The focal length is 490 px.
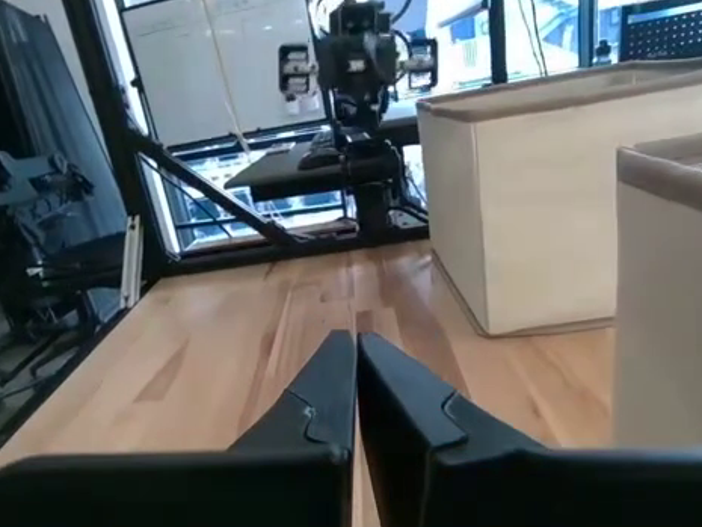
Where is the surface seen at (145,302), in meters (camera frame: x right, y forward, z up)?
(-0.306, 0.711, -0.059)

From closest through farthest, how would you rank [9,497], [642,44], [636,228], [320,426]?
1. [9,497]
2. [320,426]
3. [636,228]
4. [642,44]

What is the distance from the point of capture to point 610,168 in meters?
0.427

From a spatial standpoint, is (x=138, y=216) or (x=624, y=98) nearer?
(x=624, y=98)

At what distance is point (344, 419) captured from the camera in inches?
2.60

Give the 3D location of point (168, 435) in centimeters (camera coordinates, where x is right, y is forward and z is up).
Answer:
(-15.3, 39.8, -14.4)

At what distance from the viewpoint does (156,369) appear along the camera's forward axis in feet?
1.676

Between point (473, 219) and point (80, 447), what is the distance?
1.311ft

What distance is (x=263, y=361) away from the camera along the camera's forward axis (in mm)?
491

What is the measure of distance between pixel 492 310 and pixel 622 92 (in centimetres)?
20.9

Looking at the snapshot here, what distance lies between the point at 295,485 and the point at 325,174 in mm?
1199

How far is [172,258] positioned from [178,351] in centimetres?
29.8

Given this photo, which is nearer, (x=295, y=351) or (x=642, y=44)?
(x=295, y=351)

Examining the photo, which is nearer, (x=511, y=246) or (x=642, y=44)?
(x=511, y=246)

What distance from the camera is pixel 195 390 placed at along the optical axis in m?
0.459

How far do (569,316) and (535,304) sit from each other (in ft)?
0.117

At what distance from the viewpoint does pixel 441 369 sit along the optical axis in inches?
17.14

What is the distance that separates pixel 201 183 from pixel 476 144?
45.6cm

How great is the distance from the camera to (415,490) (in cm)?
6.6

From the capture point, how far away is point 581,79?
0.698m

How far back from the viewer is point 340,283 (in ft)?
2.170

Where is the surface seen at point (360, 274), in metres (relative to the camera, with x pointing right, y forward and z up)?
(0.011, 0.680, -0.015)

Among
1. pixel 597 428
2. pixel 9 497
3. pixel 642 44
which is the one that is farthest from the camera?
pixel 642 44
